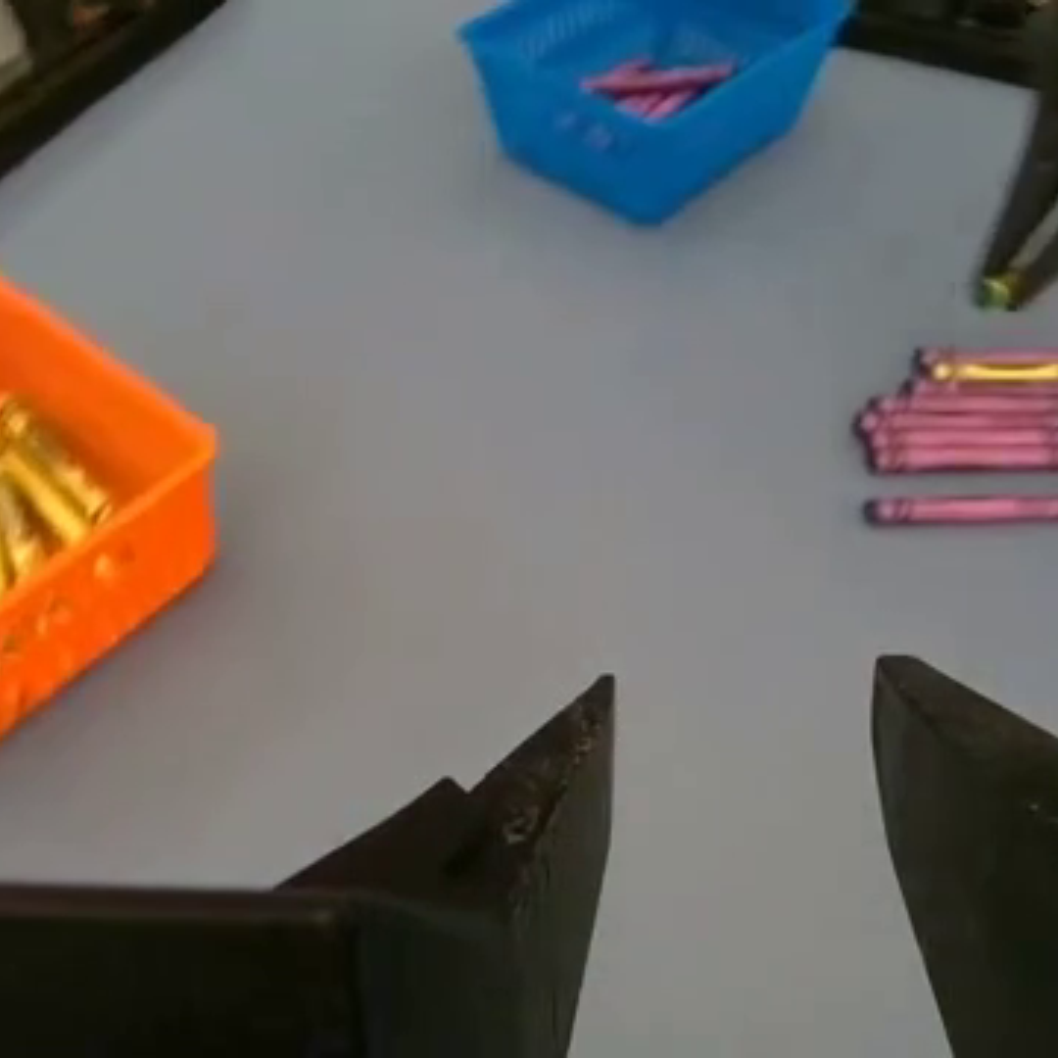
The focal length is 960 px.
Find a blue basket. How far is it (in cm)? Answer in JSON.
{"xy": [636, 163], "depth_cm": 38.6}
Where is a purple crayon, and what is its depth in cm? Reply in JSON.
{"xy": [909, 509], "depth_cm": 32.5}
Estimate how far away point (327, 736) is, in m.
0.270
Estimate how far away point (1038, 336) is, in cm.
39.0
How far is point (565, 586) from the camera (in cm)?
30.5
